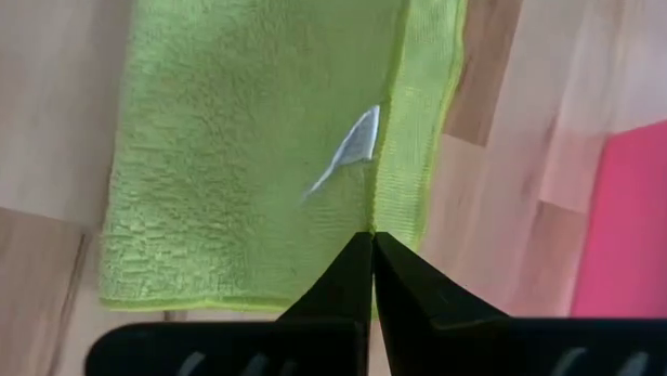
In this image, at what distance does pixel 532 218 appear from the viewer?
0.207 metres

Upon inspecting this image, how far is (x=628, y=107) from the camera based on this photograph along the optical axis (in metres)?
0.224

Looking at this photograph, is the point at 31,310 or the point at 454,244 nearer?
the point at 31,310

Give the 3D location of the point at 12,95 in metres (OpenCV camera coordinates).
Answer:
(-0.132, -0.038, 0.144)

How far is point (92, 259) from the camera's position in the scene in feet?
0.496

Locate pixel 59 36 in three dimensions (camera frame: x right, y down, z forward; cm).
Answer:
(-11.6, -6.4, 14.8)

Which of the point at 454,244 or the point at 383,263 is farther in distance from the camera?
the point at 454,244

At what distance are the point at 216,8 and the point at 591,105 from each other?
0.739ft

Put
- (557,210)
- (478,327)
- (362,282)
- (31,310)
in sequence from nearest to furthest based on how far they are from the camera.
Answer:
(478,327)
(362,282)
(31,310)
(557,210)

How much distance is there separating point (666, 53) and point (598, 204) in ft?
0.383

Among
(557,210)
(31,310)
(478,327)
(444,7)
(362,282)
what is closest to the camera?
(478,327)

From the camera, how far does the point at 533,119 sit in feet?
0.677

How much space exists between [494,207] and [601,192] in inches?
3.16

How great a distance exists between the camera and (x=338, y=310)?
0.060 m

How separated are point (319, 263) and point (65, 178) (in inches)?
4.52

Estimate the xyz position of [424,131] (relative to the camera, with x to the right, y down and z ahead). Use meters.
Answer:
(0.048, -0.029, 0.182)

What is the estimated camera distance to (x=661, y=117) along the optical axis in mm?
231

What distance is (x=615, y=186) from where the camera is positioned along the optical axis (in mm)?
215

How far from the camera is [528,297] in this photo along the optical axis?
207 millimetres

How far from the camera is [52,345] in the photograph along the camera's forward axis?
148 millimetres

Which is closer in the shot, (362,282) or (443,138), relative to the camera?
(362,282)

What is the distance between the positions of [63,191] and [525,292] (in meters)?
0.244

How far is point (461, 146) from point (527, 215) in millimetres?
60
